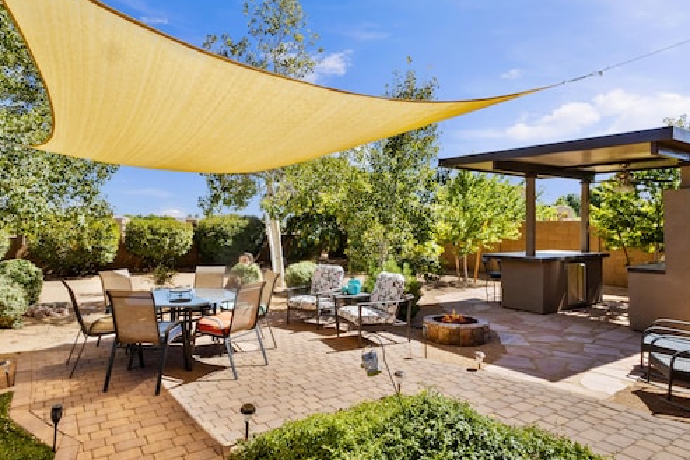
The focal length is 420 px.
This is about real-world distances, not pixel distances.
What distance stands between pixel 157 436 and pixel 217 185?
352 inches

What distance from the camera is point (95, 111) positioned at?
116 inches

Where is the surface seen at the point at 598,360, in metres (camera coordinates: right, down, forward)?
(3.03, 1.57, 5.28)

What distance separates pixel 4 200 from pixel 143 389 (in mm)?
4718

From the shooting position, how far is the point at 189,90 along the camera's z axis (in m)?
2.75

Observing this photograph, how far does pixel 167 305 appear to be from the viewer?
4496 millimetres

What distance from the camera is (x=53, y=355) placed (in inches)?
197

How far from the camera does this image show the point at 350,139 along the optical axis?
4125mm

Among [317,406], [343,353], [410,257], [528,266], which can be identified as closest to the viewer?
[317,406]

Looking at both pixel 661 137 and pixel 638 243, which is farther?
pixel 638 243

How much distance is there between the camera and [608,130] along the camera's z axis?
6.21 m

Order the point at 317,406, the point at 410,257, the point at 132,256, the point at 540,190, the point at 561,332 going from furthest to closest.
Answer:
the point at 540,190 → the point at 132,256 → the point at 410,257 → the point at 561,332 → the point at 317,406

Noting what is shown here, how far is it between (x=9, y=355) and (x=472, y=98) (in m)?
6.06

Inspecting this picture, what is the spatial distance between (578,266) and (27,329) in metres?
10.1

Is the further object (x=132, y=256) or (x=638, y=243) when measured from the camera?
(x=132, y=256)

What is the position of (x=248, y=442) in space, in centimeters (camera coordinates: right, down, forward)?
(-66, 144, 278)

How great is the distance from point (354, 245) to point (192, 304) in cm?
450

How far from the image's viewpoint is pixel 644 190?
362 inches

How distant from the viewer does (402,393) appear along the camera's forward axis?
3.87 m

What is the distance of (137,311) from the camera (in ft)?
12.7

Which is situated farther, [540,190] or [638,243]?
[540,190]

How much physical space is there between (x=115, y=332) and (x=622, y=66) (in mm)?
5049

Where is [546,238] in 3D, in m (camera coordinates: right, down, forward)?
(5.95, 0.26, 13.01)
